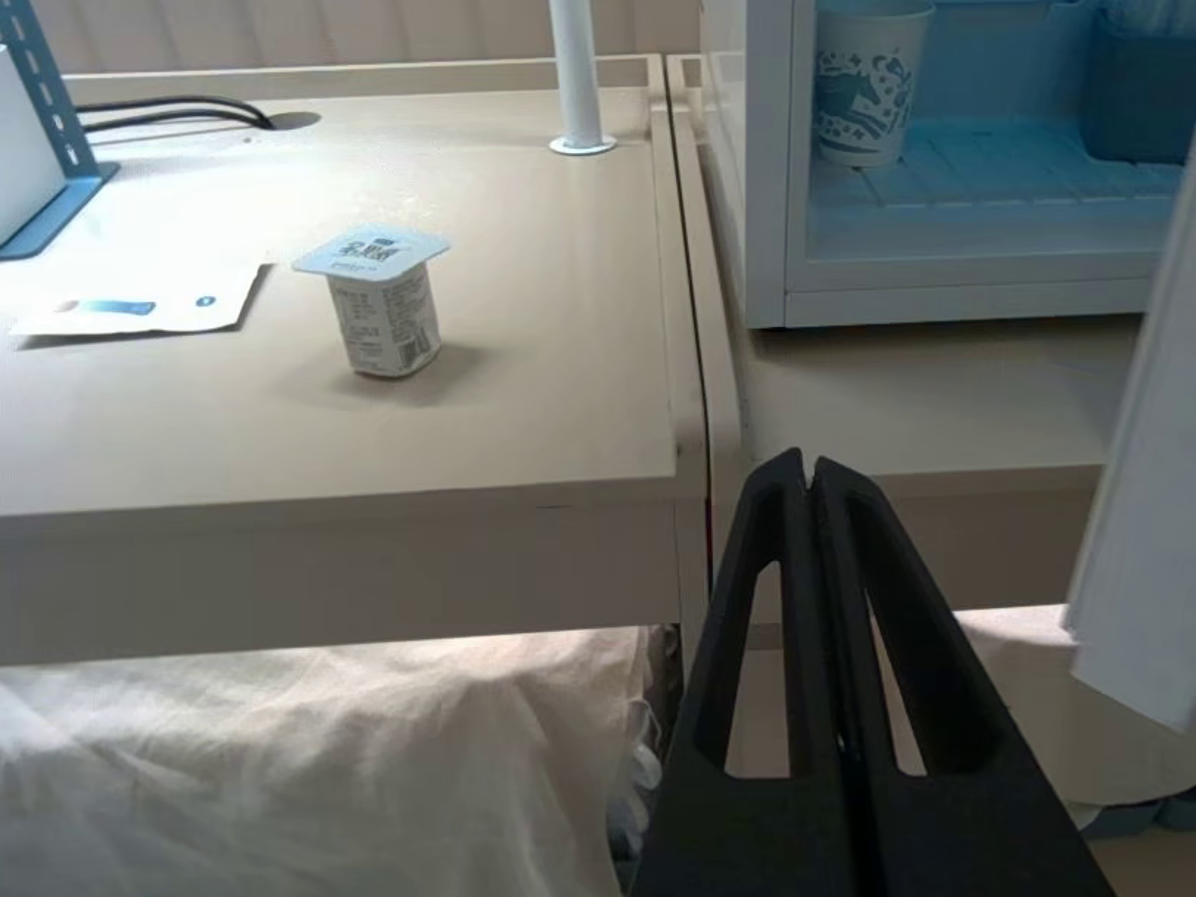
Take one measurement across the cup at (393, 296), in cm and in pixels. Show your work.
Physical size ≈ 7.8 cm
Edge pixels: (355, 229), (430, 360)
Size in the image = sqrt((430 - 355)^2 + (360 - 229)^2) = 151 px
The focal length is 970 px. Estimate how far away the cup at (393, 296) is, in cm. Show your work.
Depth = focal length * physical size / size in the image = 970 * 7.8 / 151 = 50.1 cm
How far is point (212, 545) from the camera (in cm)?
45.1
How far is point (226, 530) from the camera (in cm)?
44.7
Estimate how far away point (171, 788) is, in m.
0.737
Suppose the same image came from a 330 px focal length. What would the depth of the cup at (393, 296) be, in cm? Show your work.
Depth = focal length * physical size / size in the image = 330 * 7.8 / 151 = 17.0 cm
